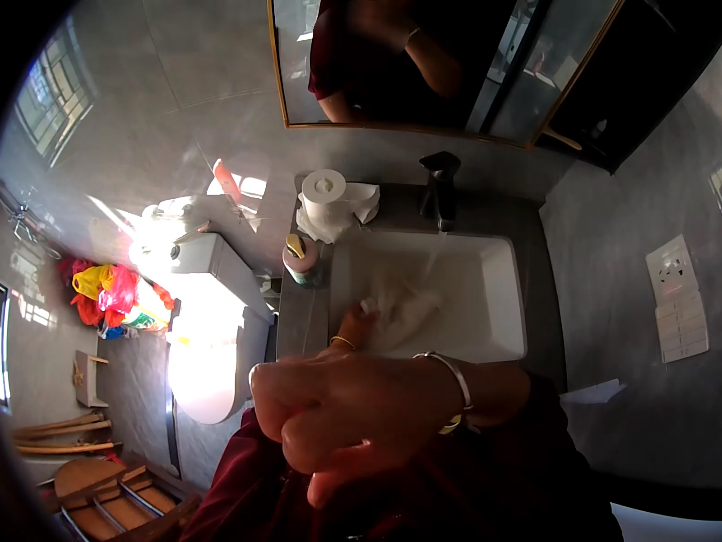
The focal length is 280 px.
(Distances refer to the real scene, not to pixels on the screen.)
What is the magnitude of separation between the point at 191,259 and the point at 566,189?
103.7 cm

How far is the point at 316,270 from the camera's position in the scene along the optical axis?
0.48 meters

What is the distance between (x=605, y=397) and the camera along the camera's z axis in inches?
12.28

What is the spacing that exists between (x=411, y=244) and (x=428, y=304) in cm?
15.9

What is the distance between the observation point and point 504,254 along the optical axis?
0.65 m

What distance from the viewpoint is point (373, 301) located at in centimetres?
58.5

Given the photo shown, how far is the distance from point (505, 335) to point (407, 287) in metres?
0.26

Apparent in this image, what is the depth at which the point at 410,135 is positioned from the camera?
467 millimetres

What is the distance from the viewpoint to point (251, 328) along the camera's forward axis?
1090 millimetres

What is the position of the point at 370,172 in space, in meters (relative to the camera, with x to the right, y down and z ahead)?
(0.016, -0.198, 0.542)

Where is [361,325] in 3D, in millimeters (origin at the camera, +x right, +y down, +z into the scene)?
(-1, 107, 541)

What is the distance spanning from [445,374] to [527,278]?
48.7 cm

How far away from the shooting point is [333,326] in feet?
1.72

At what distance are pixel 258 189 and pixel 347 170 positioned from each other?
0.81 metres

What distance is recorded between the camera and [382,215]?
598 mm

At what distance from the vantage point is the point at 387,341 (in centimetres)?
55.7

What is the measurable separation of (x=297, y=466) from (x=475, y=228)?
0.62 meters

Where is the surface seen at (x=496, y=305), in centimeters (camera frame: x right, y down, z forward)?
(32.2, 8.2, 60.5)
